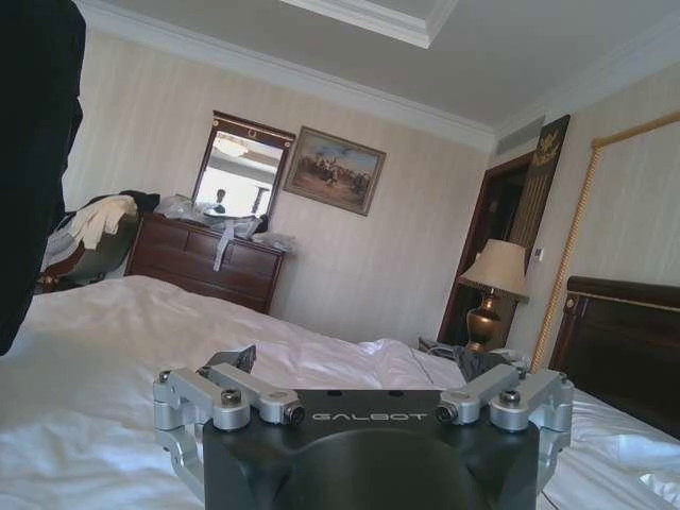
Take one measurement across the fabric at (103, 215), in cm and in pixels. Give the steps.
Real size ~ 46.8 cm
Endpoints: (75, 238), (129, 197)
Size in the image = sqrt((129 - 75)**2 + (238 - 197)**2) = 68 px
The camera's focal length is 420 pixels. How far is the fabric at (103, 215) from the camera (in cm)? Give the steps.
Distance = focal length * real size / size in the image = 420 * 46.8 / 68 = 289.1 cm
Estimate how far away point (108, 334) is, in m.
1.01
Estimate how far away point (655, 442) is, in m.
1.25
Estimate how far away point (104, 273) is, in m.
3.57
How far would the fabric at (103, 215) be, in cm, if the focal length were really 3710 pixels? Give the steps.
Distance = focal length * real size / size in the image = 3710 * 46.8 / 68 = 2553.4 cm
